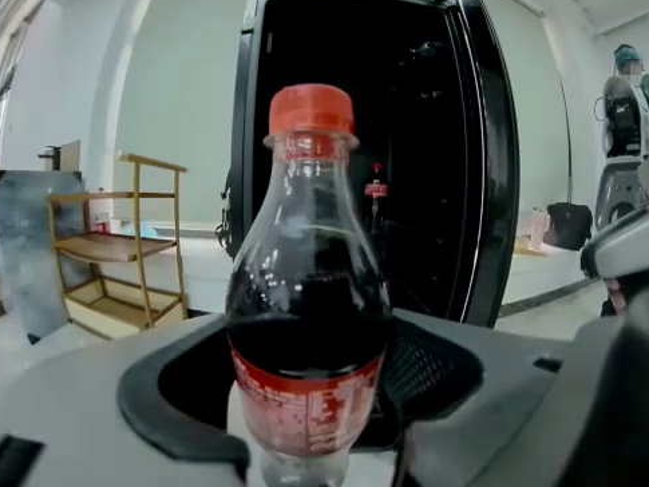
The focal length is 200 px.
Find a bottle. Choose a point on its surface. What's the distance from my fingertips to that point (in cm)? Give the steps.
Where the fingertips would meet: pixel (322, 309), depth ≈ 11.0 cm
Bottle: pixel (378, 187), depth ≈ 51.3 cm
Forward = object depth - fingertip depth = 51.3 - 11.0 = 40.3 cm
Right of the fingertips ≈ 17.4 cm
Down from the fingertips ≈ -12.9 cm
Total distance = √(forward² + right² + down²) = √(40.3² + 17.4² + (-12.9)²) = 45.8 cm
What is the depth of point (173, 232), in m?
1.087
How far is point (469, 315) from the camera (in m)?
0.234
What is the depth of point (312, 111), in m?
0.090
